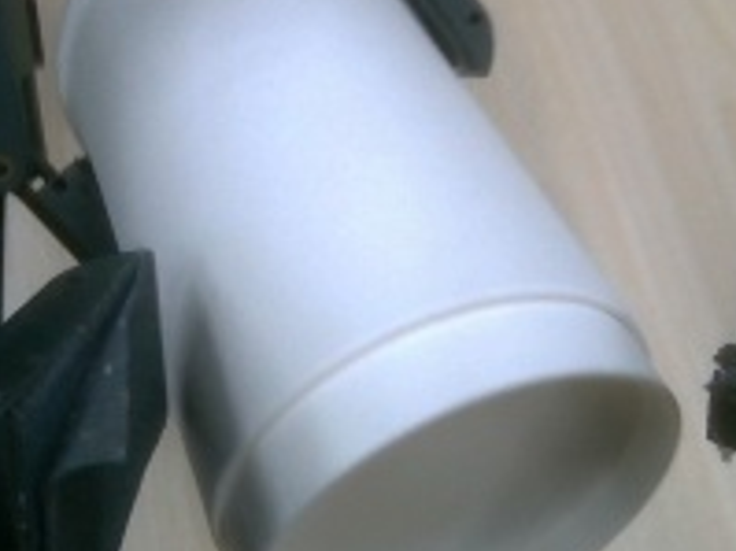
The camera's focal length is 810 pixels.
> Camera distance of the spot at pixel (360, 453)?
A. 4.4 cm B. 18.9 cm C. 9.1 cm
C.
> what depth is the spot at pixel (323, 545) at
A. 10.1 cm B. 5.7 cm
A.
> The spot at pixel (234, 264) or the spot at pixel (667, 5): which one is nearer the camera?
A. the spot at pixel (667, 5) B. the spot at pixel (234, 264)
B.
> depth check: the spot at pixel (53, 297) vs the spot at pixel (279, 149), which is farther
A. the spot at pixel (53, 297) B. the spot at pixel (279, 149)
B.
